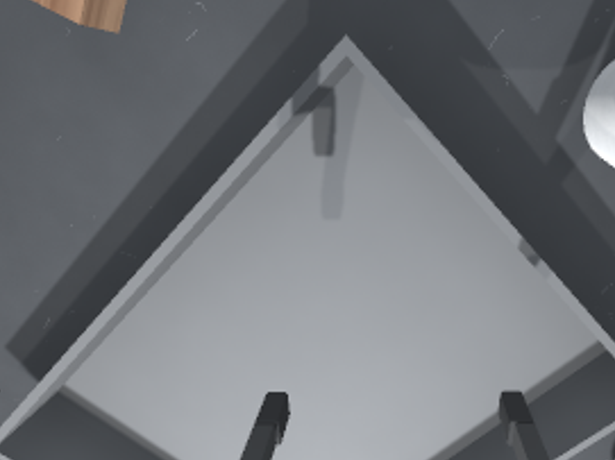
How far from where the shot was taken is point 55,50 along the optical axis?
26.8cm

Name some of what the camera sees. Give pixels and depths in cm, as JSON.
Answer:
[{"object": "bin", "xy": [355, 347], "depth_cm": 28.3}]

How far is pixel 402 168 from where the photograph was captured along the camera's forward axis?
24.5 cm

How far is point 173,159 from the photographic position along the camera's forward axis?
10.72 inches

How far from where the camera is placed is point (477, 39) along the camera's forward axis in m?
0.223
